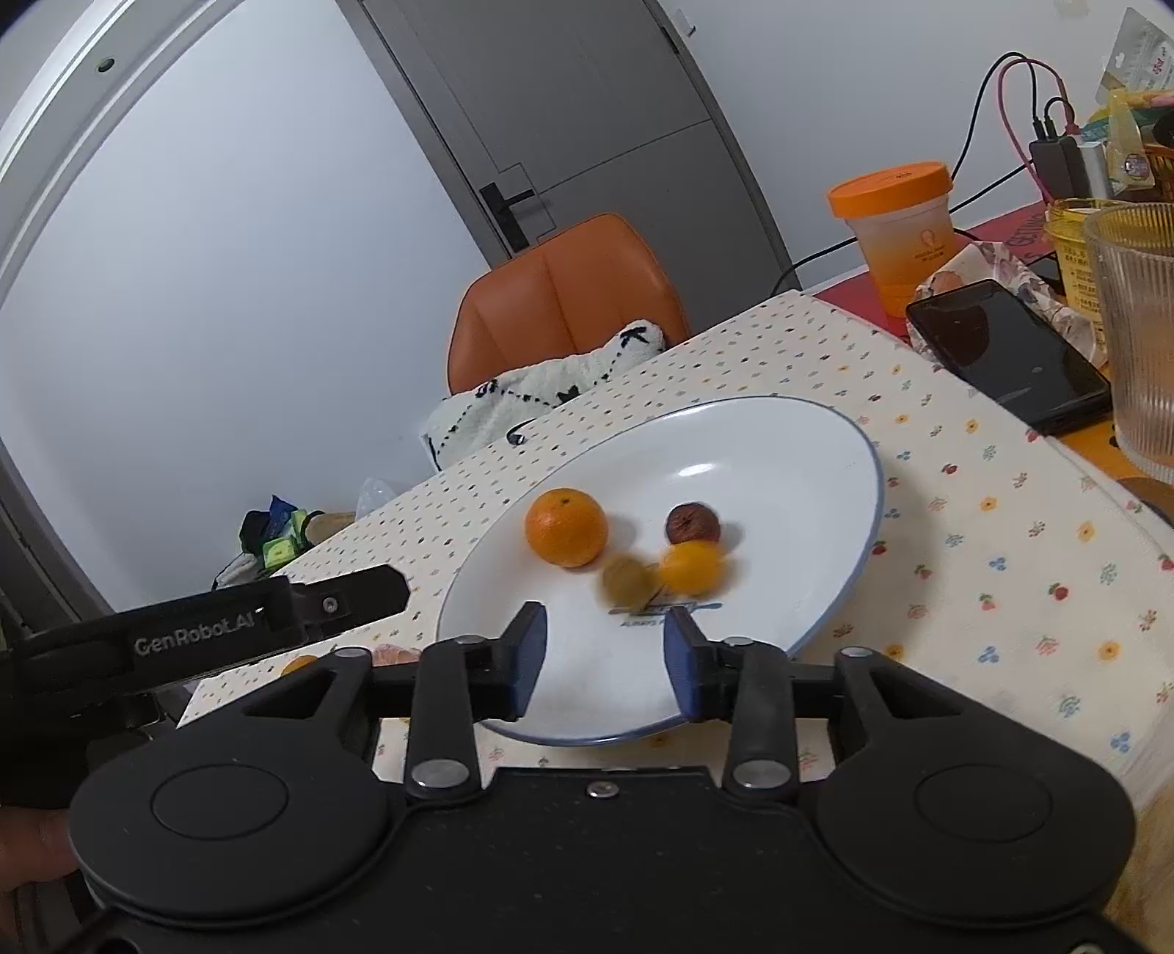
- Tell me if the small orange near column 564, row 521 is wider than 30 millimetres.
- Yes
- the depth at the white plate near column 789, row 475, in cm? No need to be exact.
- Approximately 25 centimetres
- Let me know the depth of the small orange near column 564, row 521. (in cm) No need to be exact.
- Approximately 27 centimetres
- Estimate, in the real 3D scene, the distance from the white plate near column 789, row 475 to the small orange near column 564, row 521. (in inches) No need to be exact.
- Approximately 4 inches
